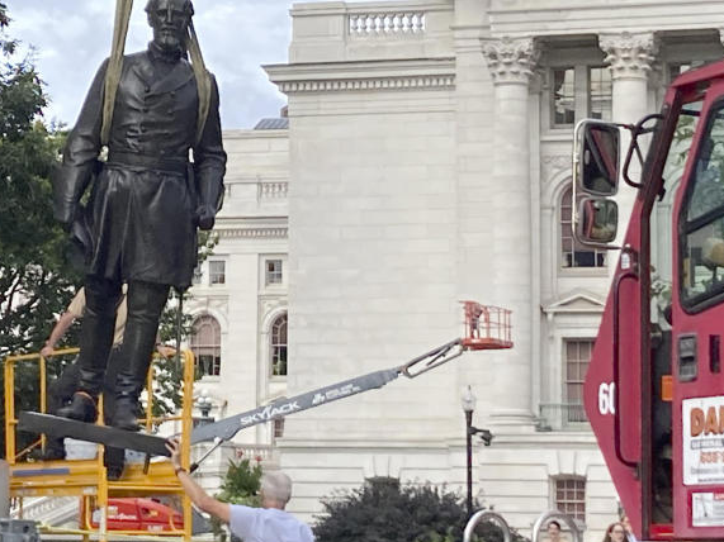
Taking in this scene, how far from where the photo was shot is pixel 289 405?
23.7 m

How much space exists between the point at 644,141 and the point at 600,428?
7753mm

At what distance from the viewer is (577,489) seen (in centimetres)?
6794

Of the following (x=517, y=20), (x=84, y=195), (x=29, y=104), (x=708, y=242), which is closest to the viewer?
(x=708, y=242)

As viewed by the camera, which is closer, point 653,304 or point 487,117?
point 653,304

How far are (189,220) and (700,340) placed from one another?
18.6 ft

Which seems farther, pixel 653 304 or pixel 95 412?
pixel 95 412

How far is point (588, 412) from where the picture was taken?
33.2 feet

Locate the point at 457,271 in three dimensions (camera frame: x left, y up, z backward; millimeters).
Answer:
(-3254, -23, -71984)

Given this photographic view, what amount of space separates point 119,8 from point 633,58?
2260 inches

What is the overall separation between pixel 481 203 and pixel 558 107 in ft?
15.6

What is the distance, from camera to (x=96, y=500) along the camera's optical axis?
14141mm

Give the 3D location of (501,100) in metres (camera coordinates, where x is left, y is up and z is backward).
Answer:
(-4.66, 5.70, -70.47)

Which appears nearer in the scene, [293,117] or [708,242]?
[708,242]

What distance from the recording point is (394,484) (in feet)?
202

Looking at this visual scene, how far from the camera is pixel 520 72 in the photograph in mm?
70696

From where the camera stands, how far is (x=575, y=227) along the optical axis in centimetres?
963

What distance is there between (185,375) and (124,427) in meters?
0.73

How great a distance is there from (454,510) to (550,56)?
2207cm

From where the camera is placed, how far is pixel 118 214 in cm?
1376

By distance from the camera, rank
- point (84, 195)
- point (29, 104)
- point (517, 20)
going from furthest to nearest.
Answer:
point (517, 20) > point (29, 104) > point (84, 195)

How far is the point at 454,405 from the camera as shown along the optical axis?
234 ft

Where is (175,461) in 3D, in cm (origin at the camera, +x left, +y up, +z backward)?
(106, -109, -1191)
